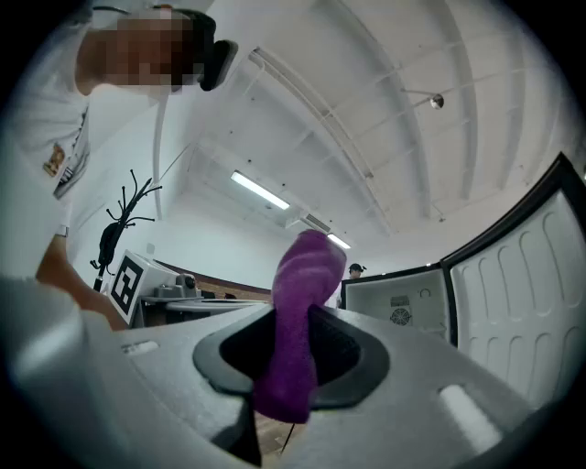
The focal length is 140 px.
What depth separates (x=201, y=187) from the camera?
2.765m

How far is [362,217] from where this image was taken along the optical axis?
3437 millimetres

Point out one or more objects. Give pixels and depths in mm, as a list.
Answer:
- cloth (298, 294): 100 mm

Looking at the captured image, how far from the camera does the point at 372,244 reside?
4074 millimetres

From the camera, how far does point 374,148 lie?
1.925 m

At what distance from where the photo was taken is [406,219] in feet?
10.632

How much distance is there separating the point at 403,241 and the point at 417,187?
66.70 inches

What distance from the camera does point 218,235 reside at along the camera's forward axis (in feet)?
9.749

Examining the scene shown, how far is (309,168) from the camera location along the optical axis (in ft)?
8.060

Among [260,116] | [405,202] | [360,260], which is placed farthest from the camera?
[360,260]

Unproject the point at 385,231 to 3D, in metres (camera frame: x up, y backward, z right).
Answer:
(0.060, -3.778, 2.772)

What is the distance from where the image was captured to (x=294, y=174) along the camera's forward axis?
2.607 m

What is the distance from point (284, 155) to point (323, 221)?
1.736m

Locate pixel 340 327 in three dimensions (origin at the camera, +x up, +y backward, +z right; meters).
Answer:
(-0.049, -0.062, 0.024)

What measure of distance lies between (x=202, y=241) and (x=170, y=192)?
47.67 inches

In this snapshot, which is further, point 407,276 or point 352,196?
point 352,196

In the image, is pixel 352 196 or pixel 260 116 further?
pixel 352 196

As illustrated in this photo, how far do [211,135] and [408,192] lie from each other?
418.2cm
